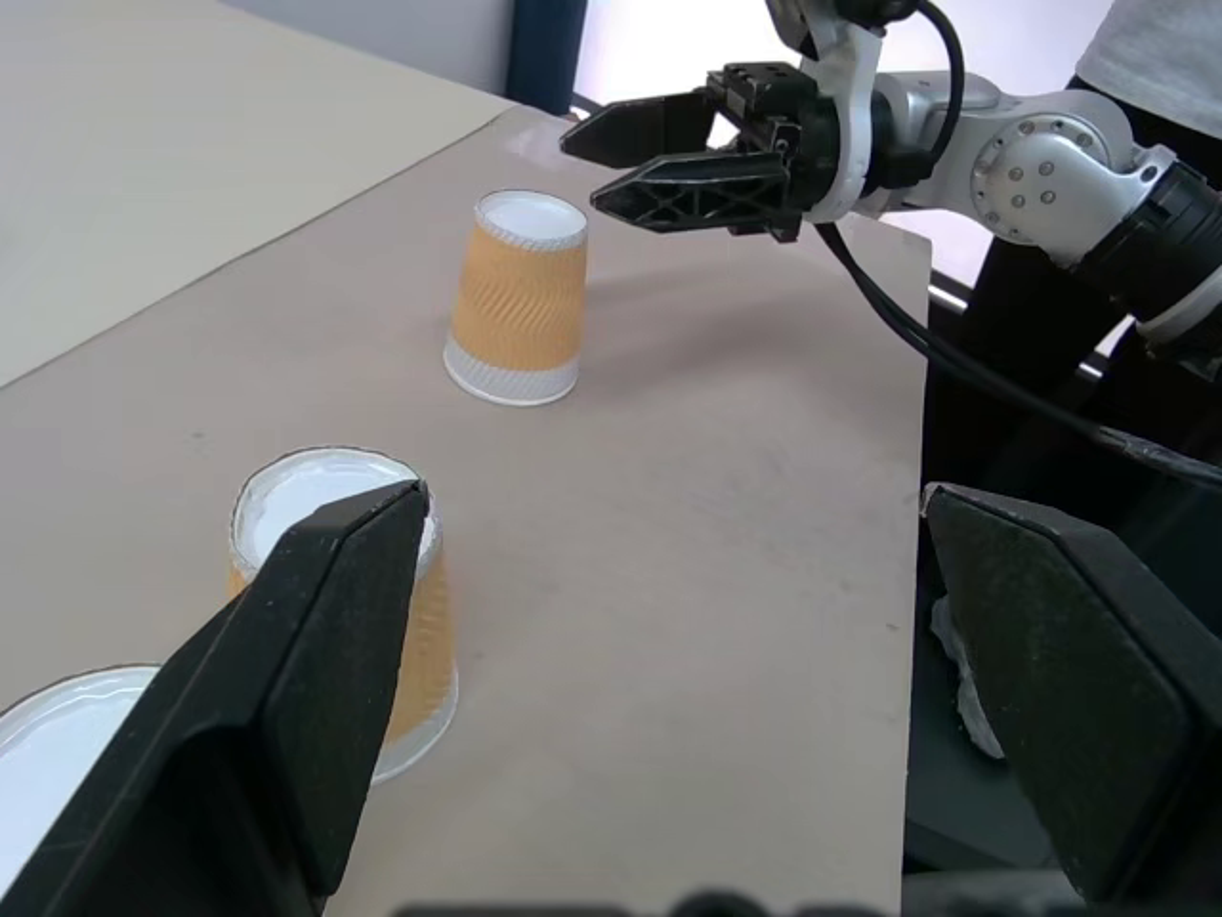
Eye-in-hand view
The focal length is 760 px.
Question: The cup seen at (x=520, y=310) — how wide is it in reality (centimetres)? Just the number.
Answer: 6.0

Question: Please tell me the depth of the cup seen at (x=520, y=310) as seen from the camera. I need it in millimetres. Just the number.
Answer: 356

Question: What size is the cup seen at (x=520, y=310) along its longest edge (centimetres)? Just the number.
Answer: 9.9

